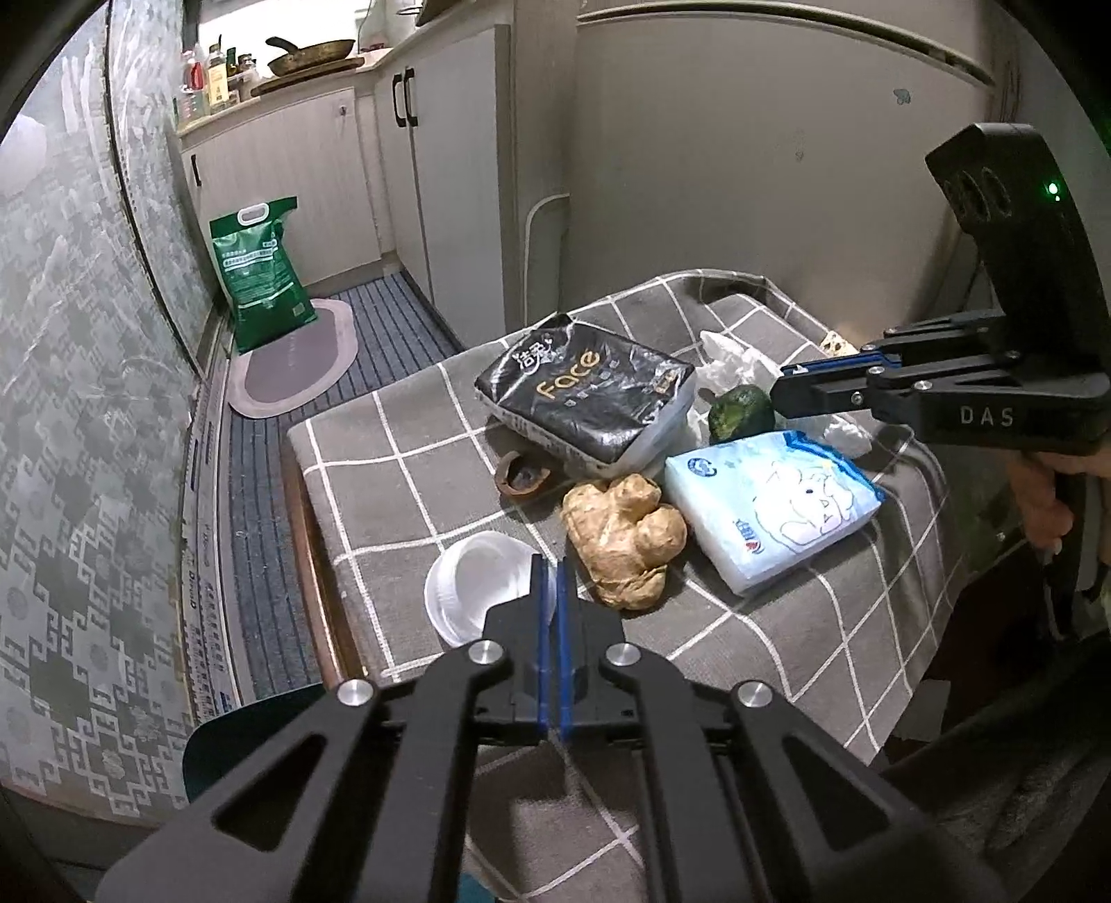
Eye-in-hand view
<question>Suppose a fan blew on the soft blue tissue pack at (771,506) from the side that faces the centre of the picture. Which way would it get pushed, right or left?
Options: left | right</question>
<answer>right</answer>
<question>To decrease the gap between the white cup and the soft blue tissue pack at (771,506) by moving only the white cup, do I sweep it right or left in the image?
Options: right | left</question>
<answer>right</answer>
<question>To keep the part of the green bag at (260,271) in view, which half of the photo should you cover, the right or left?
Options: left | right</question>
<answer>right</answer>
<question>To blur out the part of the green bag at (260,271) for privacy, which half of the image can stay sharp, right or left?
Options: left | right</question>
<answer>right</answer>
